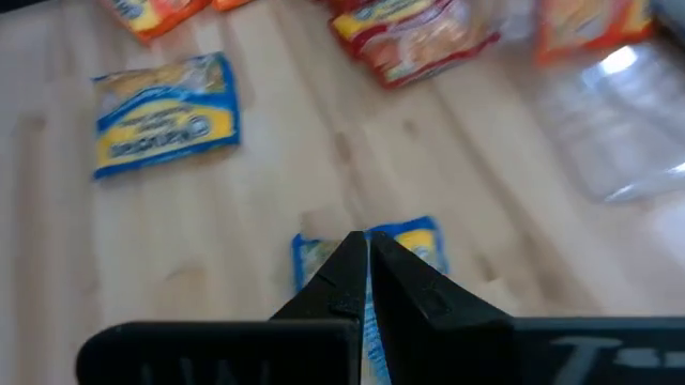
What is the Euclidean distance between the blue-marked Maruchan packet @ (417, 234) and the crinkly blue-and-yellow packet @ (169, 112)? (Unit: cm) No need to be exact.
That's roughly 25 cm.
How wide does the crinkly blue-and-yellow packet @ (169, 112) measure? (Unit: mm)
Around 133 mm across.
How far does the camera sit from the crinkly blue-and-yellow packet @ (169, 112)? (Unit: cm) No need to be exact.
Somewhere near 32 cm.
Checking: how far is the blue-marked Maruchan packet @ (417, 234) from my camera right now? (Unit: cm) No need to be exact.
Close to 28 cm.
